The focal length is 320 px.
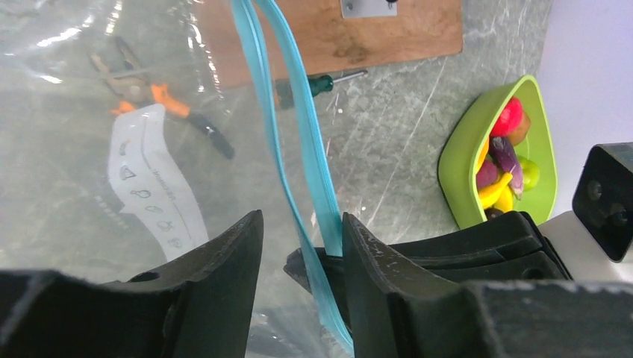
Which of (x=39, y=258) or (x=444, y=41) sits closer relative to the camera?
(x=39, y=258)

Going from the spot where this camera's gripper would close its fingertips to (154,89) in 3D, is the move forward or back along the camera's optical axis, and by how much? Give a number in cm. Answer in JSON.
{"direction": "forward", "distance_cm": 12.6}

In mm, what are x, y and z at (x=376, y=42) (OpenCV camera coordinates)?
(80, -181, 420)

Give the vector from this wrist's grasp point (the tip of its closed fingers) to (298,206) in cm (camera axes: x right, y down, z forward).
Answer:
(-1.4, 1.3, 24.4)

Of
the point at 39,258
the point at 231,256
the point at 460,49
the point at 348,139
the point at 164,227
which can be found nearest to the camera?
the point at 231,256

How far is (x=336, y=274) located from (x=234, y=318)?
7.5 cm

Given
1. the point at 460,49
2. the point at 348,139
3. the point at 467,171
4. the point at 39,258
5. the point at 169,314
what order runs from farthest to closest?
1. the point at 460,49
2. the point at 467,171
3. the point at 348,139
4. the point at 39,258
5. the point at 169,314

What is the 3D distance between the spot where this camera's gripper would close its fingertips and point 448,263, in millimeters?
75

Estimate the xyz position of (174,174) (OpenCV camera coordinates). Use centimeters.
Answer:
(-13.3, -0.6, 30.2)

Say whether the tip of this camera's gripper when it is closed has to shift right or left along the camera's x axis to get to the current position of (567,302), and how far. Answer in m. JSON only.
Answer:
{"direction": "right", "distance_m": 0.032}

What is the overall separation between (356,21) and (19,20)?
0.320 metres

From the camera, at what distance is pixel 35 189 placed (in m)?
0.243

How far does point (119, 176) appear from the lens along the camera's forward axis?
10.82 inches

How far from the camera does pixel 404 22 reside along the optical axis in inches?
17.61

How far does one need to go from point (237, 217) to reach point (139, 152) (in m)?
0.116

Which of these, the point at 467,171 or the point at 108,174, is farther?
the point at 467,171

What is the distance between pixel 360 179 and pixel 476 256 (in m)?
0.300

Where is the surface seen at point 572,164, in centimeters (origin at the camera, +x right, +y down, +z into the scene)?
(57.1, -3.7, 70.9)

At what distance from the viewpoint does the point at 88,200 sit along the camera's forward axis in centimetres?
26.4

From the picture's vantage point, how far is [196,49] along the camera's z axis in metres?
0.298

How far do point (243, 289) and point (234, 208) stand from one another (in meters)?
0.249

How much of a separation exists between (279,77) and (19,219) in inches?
9.99

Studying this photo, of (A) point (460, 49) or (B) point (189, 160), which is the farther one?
(A) point (460, 49)

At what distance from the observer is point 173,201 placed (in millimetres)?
305

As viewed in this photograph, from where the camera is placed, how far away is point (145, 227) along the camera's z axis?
0.293m

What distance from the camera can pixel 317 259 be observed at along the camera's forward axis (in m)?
0.163

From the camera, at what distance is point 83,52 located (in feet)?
0.819
